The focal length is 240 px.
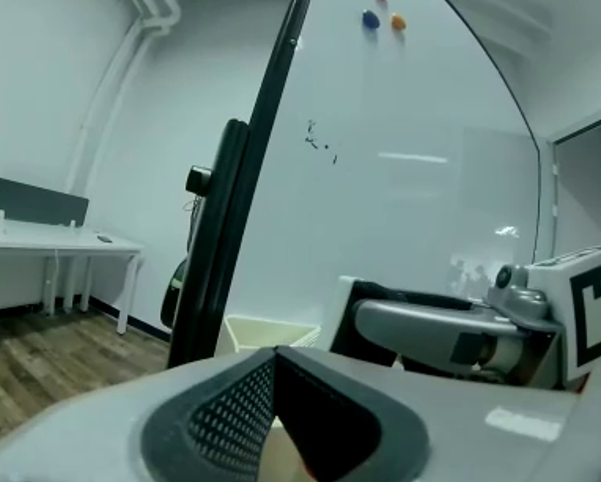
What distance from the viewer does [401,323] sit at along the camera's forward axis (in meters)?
0.134

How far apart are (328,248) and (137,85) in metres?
2.457

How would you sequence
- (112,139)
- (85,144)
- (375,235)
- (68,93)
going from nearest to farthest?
(375,235) < (68,93) < (85,144) < (112,139)

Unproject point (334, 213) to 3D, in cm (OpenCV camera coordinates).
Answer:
(3.6, -2.9, 25.0)

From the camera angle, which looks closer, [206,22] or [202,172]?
[202,172]

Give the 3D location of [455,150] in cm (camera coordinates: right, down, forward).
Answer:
(27.2, -15.3, 36.9)

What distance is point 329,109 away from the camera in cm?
23.6

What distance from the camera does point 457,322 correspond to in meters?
0.120

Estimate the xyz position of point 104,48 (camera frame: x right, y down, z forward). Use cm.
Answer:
(-151.9, -158.0, 118.5)

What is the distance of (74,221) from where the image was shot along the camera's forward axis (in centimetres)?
134.2

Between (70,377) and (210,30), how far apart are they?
291.9 centimetres

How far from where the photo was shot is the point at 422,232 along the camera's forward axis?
330 mm

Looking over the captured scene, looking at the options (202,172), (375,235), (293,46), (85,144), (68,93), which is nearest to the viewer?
(202,172)

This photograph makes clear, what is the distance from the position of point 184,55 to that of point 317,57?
2287mm

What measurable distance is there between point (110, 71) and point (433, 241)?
242.1 cm

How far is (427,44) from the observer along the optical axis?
325 millimetres

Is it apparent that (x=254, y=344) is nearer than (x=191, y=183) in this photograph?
No

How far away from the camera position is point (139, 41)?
145.3cm

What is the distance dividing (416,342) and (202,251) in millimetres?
162

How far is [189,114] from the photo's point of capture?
65.87 inches

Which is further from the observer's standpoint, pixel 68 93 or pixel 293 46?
pixel 68 93

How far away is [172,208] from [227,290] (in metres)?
1.802

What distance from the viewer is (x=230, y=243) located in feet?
0.641
